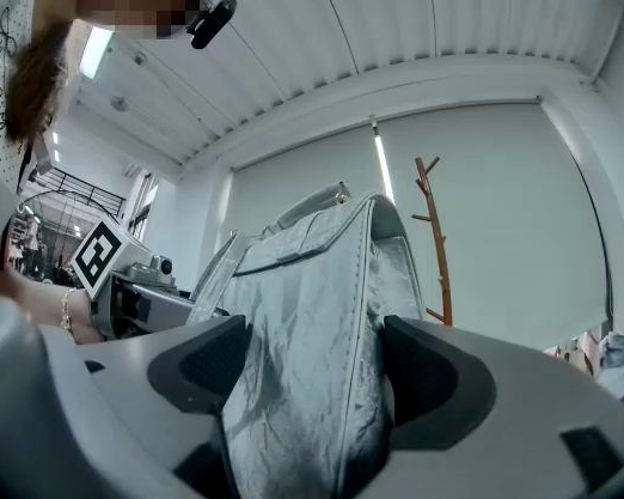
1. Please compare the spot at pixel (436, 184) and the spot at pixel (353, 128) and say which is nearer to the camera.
the spot at pixel (436, 184)
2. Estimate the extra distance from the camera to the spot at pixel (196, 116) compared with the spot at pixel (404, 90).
approx. 47 centimetres
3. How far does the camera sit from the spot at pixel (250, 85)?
approx. 127 centimetres
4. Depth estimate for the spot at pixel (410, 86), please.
approx. 104 centimetres
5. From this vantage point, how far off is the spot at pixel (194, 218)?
approx. 189 centimetres
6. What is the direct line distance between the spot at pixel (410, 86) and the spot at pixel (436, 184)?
approx. 92 centimetres
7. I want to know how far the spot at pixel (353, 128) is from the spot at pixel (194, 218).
approx. 200 centimetres
